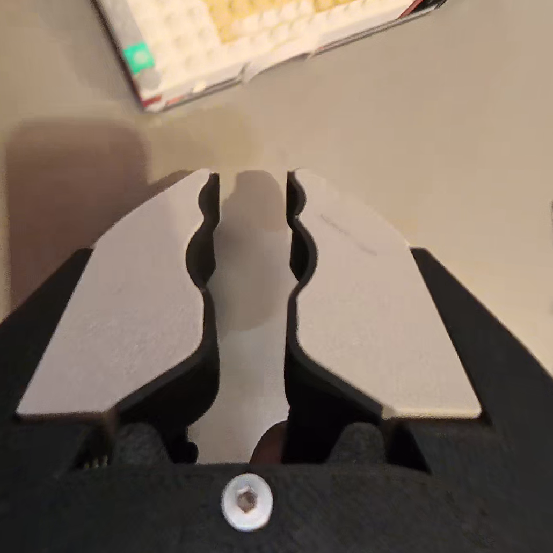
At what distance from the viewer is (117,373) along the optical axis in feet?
0.234

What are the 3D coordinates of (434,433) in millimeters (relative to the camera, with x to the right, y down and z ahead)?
(22, 21, 67)

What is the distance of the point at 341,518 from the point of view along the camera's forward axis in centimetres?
5.4

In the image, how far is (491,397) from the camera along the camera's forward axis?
2.79 inches

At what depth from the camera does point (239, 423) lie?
0.171 metres

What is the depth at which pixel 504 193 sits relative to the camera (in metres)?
0.198

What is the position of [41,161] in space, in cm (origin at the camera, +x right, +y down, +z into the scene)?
(-8.4, -4.2, 14.6)

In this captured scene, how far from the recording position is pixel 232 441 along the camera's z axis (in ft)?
0.560

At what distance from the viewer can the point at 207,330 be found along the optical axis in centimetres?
7.8

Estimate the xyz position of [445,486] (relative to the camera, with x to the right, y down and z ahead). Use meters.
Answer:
(0.020, 0.024, 0.057)

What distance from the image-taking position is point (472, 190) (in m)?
0.194

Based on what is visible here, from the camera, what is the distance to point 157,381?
7.0cm
